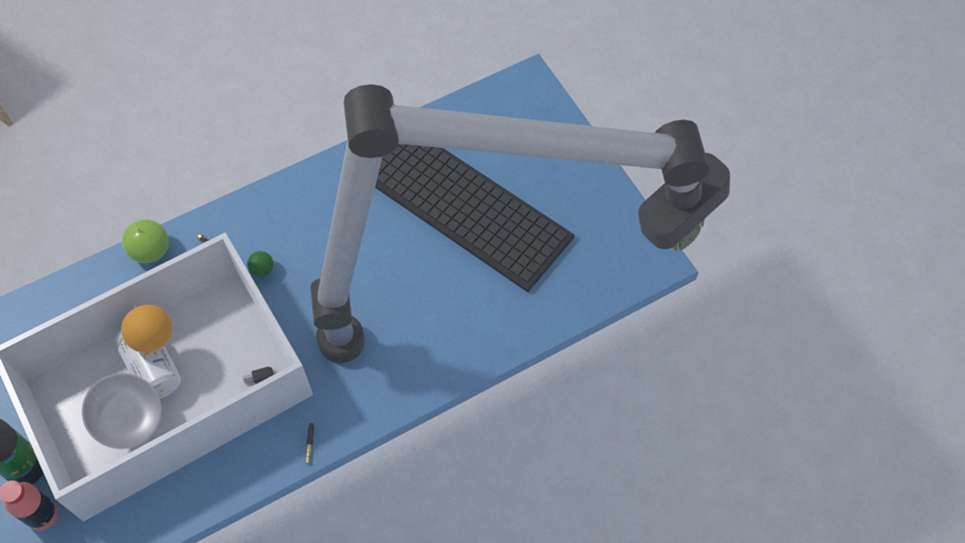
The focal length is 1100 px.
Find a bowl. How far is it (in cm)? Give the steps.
Position in the image: (121, 411)
Opposite edges: (81, 411), (160, 411)
Size in pixels = 160 - 81 = 79 px
Actual size ≈ 11.1 cm
Distance from the camera = focal length * actual size / size in pixels = 1100 * 11.1 / 79 = 154.6 cm
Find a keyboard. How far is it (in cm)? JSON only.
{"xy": [473, 212], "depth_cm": 184.0}
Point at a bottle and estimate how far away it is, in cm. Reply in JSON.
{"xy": [29, 504], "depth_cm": 153.4}
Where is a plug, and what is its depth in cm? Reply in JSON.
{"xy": [258, 375], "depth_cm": 170.8}
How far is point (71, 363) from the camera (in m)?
1.729
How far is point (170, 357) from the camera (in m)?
1.734
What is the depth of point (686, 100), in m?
2.914
